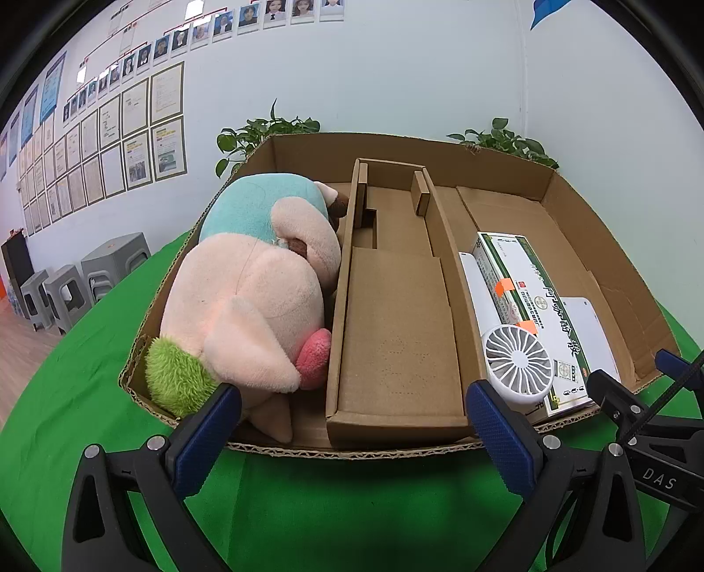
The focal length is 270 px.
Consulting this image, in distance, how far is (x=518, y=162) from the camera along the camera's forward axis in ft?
1.162

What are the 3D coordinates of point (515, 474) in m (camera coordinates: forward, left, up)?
(0.061, -0.050, -0.052)

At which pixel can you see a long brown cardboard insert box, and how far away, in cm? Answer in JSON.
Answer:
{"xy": [396, 334], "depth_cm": 16.3}

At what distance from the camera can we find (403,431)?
0.117m

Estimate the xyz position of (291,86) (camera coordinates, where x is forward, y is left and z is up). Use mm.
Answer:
(984, 298, 1062)

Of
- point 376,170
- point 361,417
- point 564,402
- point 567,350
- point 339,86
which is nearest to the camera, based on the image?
point 361,417

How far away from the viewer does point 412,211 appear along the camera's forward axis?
0.915 feet

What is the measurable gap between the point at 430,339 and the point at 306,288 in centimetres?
8.2

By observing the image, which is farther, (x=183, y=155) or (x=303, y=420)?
(x=183, y=155)

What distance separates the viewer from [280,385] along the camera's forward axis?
0.112 metres

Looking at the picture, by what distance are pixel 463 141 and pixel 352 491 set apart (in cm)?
140.3

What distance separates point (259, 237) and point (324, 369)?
8.1 centimetres

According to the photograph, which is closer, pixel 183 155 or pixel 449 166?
pixel 449 166

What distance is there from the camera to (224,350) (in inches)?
4.29

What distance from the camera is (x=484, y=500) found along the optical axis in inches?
4.78

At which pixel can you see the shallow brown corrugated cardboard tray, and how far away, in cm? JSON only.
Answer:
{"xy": [396, 149], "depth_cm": 34.9}

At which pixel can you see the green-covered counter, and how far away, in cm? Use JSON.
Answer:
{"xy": [307, 505], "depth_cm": 12.9}

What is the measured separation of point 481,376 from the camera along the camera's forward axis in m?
0.128

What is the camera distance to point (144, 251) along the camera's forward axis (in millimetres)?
1237

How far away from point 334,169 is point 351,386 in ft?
1.107
